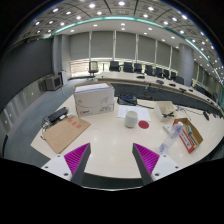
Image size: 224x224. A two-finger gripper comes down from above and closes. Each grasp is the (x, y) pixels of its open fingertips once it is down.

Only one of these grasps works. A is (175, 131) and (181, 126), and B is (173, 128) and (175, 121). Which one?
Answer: A

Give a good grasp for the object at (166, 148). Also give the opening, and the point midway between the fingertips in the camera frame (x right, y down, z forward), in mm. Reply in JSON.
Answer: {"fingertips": [[174, 123], [181, 131]], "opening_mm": 63, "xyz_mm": [330, 80, 341]}

